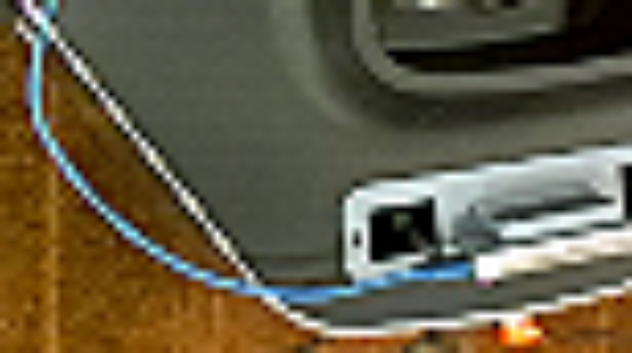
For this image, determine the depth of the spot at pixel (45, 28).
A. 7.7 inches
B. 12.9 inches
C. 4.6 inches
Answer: B
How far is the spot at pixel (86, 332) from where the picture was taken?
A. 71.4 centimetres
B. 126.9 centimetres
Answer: A
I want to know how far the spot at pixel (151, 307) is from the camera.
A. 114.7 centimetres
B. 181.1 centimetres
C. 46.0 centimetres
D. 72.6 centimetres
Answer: D
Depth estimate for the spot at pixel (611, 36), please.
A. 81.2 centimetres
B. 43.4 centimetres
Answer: B
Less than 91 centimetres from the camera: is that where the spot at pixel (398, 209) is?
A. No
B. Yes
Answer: B
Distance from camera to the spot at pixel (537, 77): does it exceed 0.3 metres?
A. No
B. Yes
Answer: B
